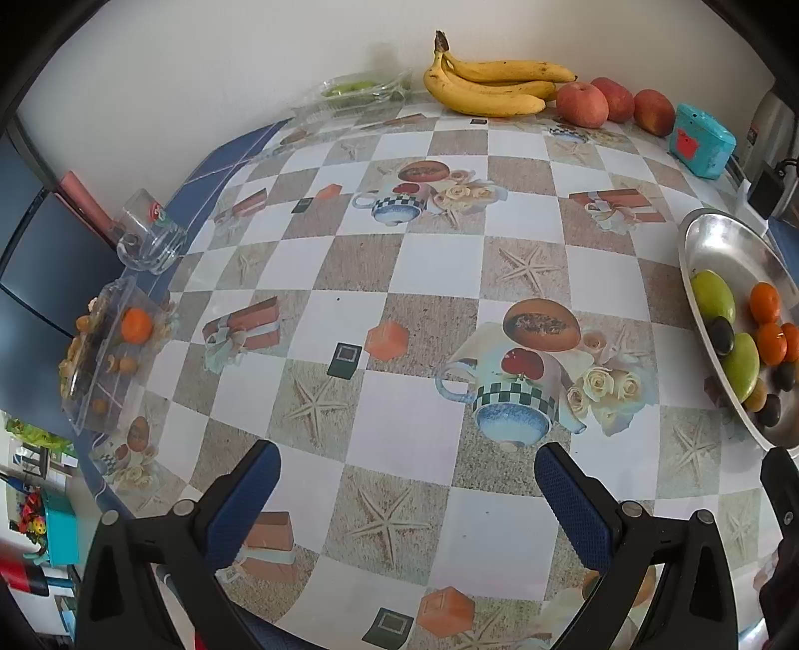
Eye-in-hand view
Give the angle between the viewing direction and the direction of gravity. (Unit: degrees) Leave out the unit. 31
